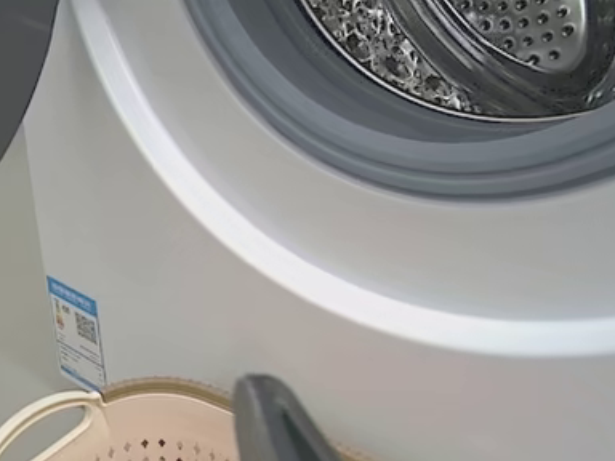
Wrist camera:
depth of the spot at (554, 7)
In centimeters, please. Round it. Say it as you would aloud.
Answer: Seventy-two centimetres.
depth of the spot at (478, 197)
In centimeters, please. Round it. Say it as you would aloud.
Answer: Forty-two centimetres.
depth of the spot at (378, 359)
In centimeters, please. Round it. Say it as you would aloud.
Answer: Forty-six centimetres.
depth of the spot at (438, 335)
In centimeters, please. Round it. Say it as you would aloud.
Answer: Forty-four centimetres.
